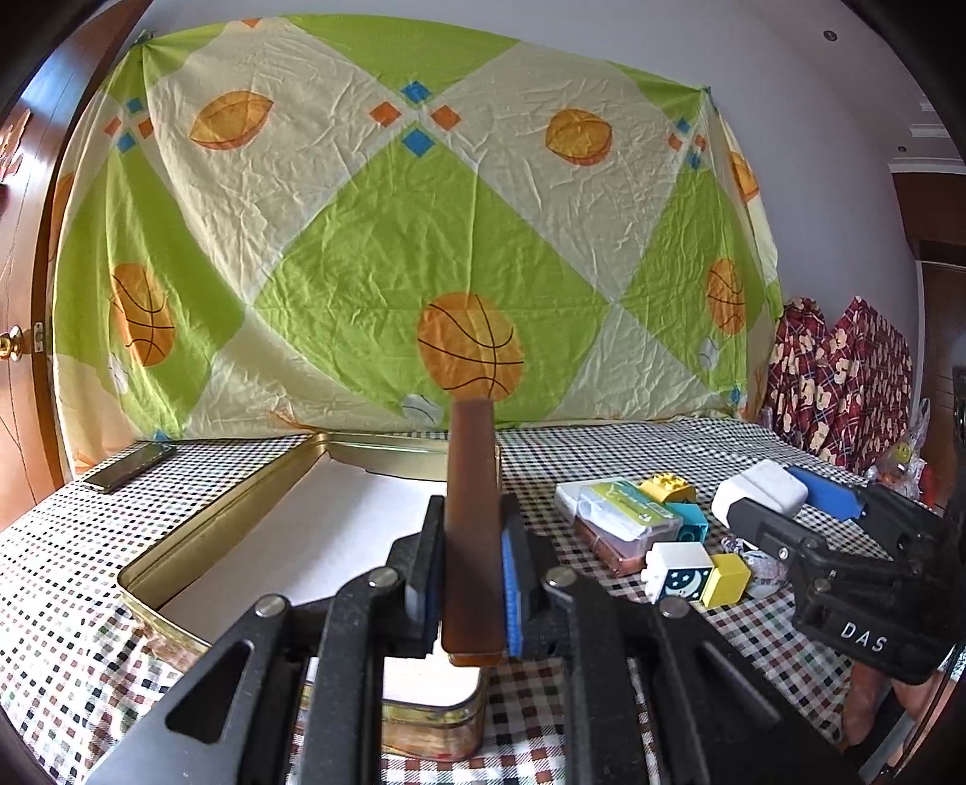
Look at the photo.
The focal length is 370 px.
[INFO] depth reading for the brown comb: 8 cm
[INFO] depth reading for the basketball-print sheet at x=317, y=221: 41 cm
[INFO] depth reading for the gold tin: 17 cm
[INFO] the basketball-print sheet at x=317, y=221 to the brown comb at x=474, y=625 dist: 49 cm
